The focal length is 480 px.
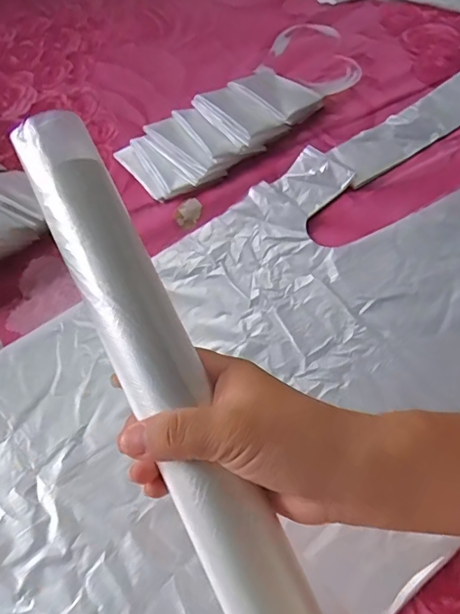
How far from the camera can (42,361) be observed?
36.1cm

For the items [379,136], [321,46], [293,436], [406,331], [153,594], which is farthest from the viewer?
[321,46]

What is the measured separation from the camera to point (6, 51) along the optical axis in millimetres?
565

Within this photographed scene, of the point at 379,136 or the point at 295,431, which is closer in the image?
the point at 295,431

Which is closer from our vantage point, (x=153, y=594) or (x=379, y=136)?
(x=153, y=594)

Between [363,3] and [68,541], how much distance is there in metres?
0.633

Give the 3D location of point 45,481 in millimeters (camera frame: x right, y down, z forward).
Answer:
(-125, 118, 323)

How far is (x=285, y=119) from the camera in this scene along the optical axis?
463 millimetres

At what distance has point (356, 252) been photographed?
398 mm

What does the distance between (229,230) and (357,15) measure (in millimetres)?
331

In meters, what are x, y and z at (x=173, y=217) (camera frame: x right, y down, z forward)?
(-0.051, -0.080, 0.428)

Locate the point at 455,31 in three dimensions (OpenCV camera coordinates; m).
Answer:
(0.252, -0.307, 0.531)

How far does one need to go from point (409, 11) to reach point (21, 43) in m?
0.461

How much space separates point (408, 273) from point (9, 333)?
327mm

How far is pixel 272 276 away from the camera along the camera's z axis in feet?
1.298

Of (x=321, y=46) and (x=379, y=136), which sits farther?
(x=321, y=46)

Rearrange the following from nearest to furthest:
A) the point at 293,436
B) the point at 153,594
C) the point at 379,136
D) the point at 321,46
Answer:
the point at 293,436 < the point at 153,594 < the point at 379,136 < the point at 321,46

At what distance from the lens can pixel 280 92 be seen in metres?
0.493

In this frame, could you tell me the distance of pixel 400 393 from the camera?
13.45 inches

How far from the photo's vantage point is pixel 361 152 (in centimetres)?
45.4

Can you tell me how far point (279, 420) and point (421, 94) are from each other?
0.429 metres

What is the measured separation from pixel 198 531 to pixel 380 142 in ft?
1.279

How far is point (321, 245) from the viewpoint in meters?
0.408
